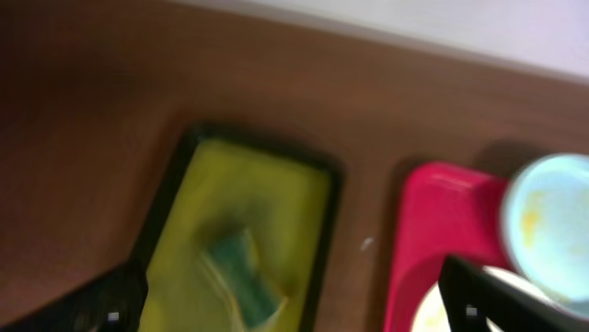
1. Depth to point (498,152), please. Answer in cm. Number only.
41.6
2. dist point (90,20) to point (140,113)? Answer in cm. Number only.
17.6
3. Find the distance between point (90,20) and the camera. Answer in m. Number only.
0.424
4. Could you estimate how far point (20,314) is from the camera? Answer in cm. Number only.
29.2
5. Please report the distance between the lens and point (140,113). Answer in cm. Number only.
38.1
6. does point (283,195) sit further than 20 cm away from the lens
Yes
